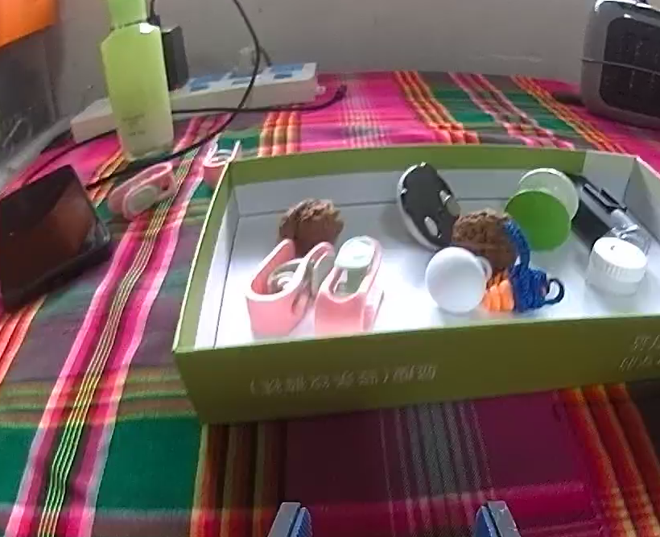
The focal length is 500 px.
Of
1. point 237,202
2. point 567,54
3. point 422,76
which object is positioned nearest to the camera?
point 237,202

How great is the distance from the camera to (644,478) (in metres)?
0.129

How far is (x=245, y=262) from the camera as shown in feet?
0.781

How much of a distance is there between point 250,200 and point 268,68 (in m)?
0.284

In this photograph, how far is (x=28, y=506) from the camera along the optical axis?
141 mm

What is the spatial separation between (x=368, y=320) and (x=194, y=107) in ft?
1.169

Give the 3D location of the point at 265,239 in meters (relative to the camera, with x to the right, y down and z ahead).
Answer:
(-0.033, -0.016, 0.254)

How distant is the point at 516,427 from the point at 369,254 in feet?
0.283

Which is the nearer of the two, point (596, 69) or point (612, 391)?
point (612, 391)

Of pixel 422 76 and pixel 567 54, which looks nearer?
pixel 422 76

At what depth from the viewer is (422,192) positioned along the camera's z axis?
23.2 cm

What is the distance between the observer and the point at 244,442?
0.156 meters

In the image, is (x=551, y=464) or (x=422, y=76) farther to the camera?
(x=422, y=76)

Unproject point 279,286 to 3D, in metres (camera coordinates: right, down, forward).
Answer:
(-0.020, 0.007, 0.195)

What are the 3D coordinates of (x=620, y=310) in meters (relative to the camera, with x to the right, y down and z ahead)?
(0.129, 0.013, 0.195)

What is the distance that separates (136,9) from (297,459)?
350 mm

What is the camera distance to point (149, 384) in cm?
18.1

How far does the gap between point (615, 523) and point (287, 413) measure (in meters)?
0.112

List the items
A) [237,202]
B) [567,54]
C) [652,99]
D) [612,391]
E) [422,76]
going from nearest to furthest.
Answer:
[612,391] → [237,202] → [652,99] → [422,76] → [567,54]

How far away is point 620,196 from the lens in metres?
0.273

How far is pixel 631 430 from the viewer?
14.5 cm

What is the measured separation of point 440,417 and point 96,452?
0.411 feet

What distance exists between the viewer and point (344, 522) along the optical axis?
13.0 centimetres
